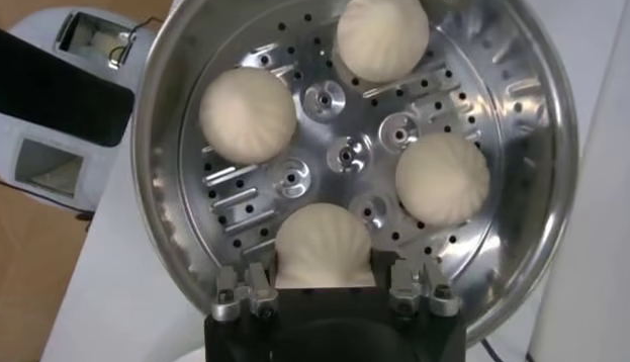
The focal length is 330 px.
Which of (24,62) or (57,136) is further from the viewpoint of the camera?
(57,136)

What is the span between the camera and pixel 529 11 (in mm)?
230

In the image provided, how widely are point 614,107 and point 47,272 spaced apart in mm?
1557

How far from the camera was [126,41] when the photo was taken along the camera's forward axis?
3.200 ft

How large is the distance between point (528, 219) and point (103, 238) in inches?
18.15

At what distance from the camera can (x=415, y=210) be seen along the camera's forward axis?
255 mm

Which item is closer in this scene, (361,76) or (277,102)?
(277,102)

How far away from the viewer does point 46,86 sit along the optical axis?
29.06 inches

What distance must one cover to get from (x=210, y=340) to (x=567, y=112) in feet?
0.851

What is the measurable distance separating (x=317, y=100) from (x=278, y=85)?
44 mm

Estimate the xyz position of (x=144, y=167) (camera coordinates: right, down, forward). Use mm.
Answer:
(-112, -9, 217)

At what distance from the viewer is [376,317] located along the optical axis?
145 millimetres

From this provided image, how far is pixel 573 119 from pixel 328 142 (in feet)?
0.577

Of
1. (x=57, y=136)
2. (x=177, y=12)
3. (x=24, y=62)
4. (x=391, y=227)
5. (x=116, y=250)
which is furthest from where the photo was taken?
(x=57, y=136)

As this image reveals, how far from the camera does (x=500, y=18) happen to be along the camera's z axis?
0.241 meters

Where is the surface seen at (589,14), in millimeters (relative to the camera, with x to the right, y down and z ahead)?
(390, -236, 472)

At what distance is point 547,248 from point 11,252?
152.2 centimetres

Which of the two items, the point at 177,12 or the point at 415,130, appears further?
the point at 415,130

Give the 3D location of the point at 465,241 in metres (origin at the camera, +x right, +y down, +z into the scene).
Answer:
(0.124, 0.049, 0.271)

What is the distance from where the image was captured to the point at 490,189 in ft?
0.873

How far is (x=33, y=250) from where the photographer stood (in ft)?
3.736

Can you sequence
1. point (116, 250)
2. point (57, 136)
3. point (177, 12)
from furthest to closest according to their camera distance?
point (57, 136), point (116, 250), point (177, 12)

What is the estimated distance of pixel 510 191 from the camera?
257mm
